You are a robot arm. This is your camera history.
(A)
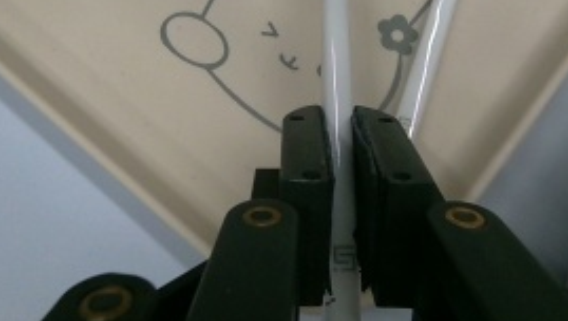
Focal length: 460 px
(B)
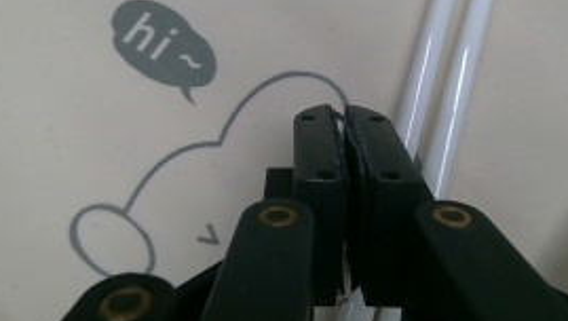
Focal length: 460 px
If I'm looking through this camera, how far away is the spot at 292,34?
119 millimeters

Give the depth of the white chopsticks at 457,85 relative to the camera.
117 millimeters

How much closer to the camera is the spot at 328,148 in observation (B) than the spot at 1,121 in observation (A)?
51 millimeters

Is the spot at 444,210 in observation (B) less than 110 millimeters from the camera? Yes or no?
yes

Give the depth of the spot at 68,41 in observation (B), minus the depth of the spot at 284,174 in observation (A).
40 millimeters

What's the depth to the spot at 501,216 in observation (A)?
123 millimeters

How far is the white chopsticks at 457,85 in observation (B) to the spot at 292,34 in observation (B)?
45 millimeters

